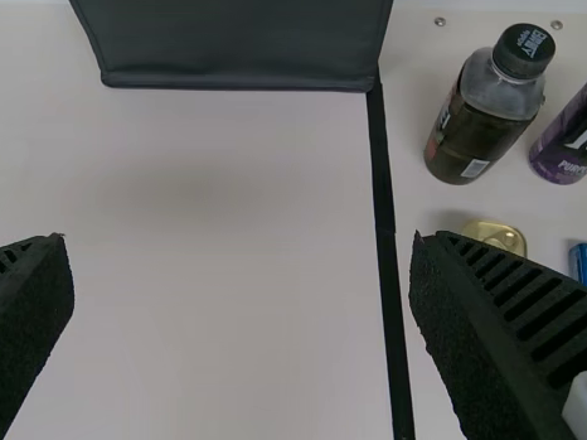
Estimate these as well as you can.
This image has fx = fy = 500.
**Question:** If you stood beside the camera facing the same way as the lens, which side is the black strip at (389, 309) on, right or left?
**Answer:** right

**Question:** The black strip should sit in the middle of the final image. Adding canvas is not allowed, only trimming: which side, right or left?
**Answer:** left

**Question:** For the bottle at (495, 98) to come late in a sideways sweep across the picture, which side should the sweep start on, right or left?
**Answer:** left

**Question:** Scanning the photo from top to bottom, which of the black strip or the bottle at (495, 98) would you reach first?
**Answer:** the bottle

